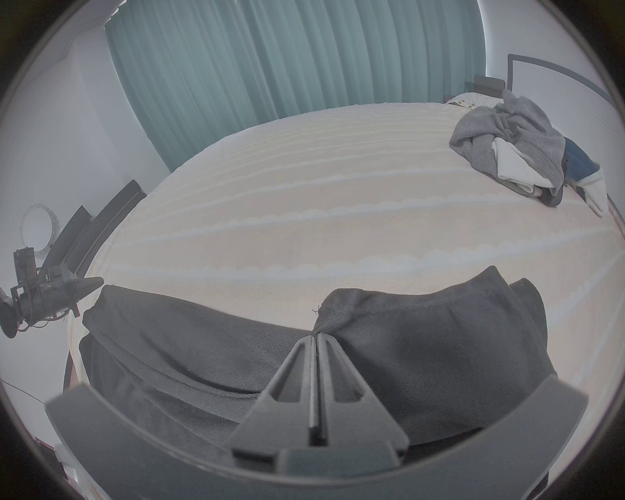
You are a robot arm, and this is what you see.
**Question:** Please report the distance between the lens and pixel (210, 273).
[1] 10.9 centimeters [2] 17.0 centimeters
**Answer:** [2]

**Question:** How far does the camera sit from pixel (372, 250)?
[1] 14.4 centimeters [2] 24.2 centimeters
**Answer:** [1]

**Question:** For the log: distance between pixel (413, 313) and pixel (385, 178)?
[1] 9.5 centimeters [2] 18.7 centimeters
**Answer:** [2]

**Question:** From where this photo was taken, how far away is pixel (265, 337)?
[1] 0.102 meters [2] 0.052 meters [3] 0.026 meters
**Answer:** [1]

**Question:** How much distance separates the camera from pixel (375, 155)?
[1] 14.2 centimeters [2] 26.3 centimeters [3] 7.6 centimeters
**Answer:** [2]

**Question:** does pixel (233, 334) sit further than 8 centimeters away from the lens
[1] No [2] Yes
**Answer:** [2]

